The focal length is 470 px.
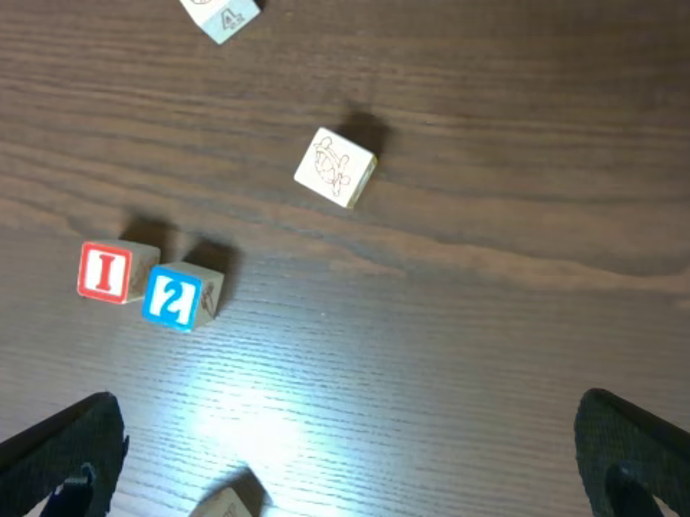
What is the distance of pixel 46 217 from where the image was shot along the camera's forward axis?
11.33 inches

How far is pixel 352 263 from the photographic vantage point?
0.261 metres

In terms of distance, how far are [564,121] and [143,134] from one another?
0.235 m

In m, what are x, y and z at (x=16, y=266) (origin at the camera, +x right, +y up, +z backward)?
(-0.209, -0.005, -0.293)

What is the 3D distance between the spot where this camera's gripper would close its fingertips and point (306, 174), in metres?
0.157

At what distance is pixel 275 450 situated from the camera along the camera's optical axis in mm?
277

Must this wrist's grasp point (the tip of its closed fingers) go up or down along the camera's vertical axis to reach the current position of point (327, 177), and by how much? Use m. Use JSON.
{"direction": "up", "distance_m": 0.074}

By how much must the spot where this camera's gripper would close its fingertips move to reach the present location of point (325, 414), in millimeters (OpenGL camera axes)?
(-10, -56, -175)

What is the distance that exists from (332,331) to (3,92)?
0.253m

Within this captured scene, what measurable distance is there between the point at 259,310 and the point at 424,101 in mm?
149

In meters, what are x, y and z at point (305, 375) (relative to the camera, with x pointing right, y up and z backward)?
(-0.023, -0.068, -0.270)

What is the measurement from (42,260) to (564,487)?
0.336 meters

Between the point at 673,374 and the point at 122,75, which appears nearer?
the point at 673,374

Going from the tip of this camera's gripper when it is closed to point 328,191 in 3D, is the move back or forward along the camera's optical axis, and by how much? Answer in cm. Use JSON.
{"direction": "forward", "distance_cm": 13.6}

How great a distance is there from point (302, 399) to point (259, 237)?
0.098m

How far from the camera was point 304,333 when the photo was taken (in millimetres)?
268

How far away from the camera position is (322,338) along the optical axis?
0.267m

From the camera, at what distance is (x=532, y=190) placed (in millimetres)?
245

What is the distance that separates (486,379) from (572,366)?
0.045 metres

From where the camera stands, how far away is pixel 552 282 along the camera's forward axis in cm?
24.6

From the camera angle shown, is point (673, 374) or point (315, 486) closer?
point (673, 374)

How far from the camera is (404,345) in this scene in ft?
0.854

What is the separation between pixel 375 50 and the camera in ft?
0.825

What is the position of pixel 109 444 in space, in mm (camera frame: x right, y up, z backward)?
(-45, -36, -89)

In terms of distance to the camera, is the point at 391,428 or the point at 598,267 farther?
the point at 391,428
